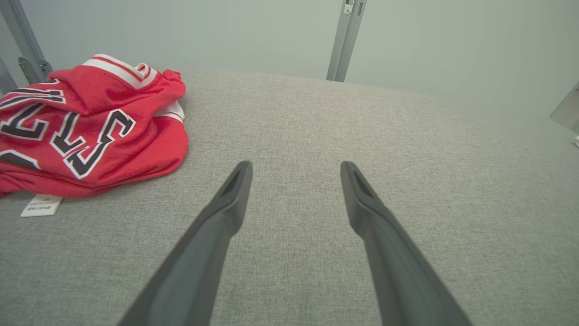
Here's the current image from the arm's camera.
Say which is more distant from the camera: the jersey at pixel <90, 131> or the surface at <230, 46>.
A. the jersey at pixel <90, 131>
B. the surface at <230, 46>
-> B
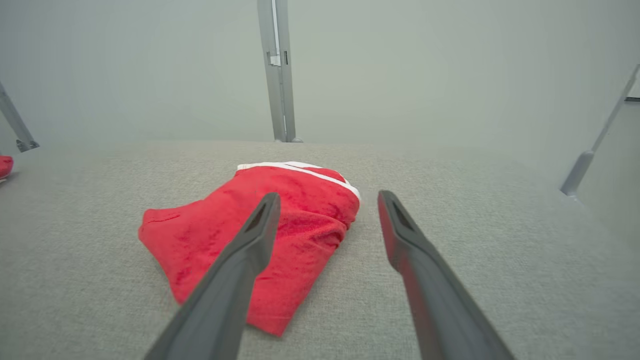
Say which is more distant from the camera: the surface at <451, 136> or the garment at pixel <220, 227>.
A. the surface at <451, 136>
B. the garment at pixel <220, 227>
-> A
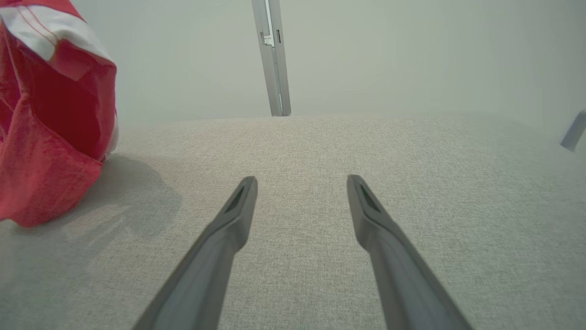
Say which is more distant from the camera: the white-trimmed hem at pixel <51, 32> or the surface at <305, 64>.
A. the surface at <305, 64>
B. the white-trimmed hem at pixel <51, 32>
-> A
